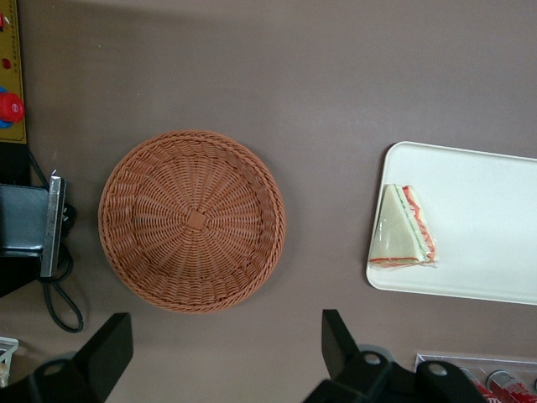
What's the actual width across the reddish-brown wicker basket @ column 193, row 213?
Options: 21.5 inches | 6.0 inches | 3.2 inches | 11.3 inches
11.3 inches
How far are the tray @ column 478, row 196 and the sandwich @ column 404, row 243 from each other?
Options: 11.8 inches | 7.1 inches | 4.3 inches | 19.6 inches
7.1 inches
